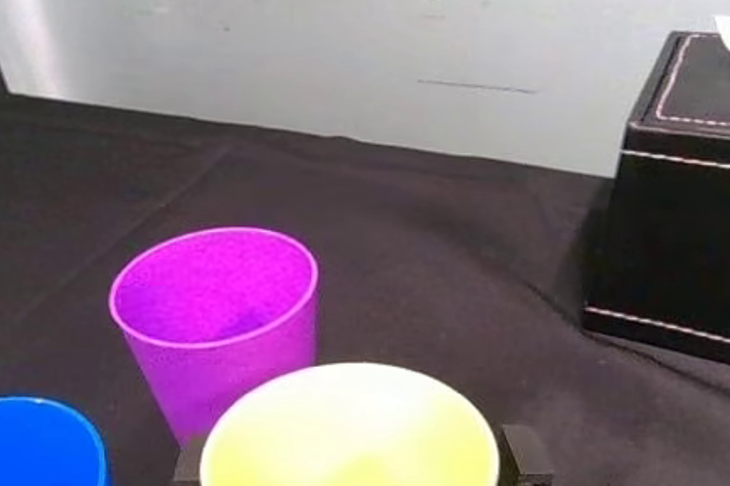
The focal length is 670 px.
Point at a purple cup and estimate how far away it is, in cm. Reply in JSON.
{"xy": [214, 308], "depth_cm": 23.8}
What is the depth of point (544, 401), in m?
0.26
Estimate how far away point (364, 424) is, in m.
0.18
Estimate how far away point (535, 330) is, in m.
0.29
